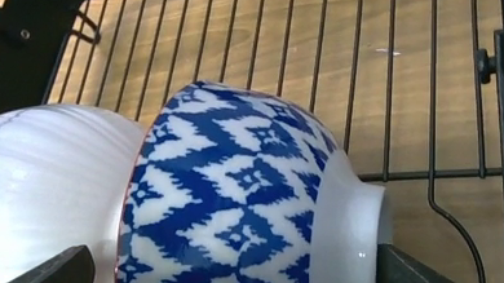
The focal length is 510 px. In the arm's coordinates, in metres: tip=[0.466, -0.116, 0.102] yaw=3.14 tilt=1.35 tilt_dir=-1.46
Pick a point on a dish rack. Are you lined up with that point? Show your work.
Dish rack: pixel (368, 0)
Going straight down, the gripper lands at: (229, 257)
Offset right in the image ≈ 0.038 m
Offset up in the image ≈ 0.158 m
Image right, in the arm's axes = (cos(yaw), sin(yaw)) = (cos(3.14), sin(3.14)) = (-1.000, 0.002)
Image up, in the arm's axes = (-sin(yaw), cos(yaw)) = (-0.002, -1.000)
Move = offset right × image right + offset up × image up = 0.038 × (-1.000, 0.002) + 0.158 × (-0.002, -1.000) = (-0.038, -0.158) m
New position = tip + move = (0.466, -0.116) + (-0.038, -0.158) = (0.428, -0.274) m
Distance to move = √((-0.038)² + (-0.158)²) = 0.163 m
Lined up (within 0.02 m)? 0.163 ≥ 0.02, so no
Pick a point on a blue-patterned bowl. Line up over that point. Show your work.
Blue-patterned bowl: pixel (239, 242)
Going straight down, the gripper lands at: (229, 257)
Offset right in the image ≈ 0.016 m
Offset up in the image ≈ -0.006 m, after correcting for the viewing angle (in raw pixels, the point is above the landing spot)
Image right, in the arm's axes = (cos(yaw), sin(yaw)) = (cos(3.14), sin(3.14)) = (-1.000, 0.002)
Image up, in the arm's axes = (-sin(yaw), cos(yaw)) = (-0.002, -1.000)
Move = offset right × image right + offset up × image up = 0.016 × (-1.000, 0.002) + (-0.006) × (-0.002, -1.000) = (-0.016, 0.006) m
New position = tip + move = (0.466, -0.116) + (-0.016, 0.006) = (0.450, -0.110) m
Distance to move = √((-0.016)² + 0.006²) = 0.017 m
Lined up before moving (within 0.02 m)? 0.017 < 0.02, so yes
